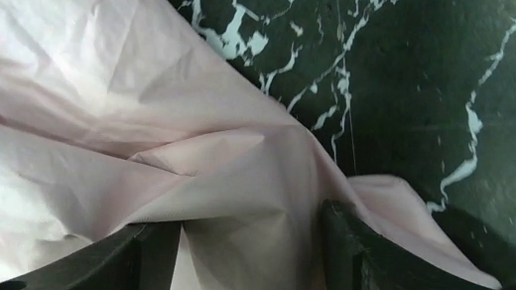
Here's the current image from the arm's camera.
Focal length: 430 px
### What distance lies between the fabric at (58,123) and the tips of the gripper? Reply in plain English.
The gap from the gripper tips to the fabric is around 75 millimetres.

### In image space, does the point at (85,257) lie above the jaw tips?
No.

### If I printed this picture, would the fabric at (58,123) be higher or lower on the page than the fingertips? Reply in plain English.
In the picture, the fabric at (58,123) appears higher than the fingertips.

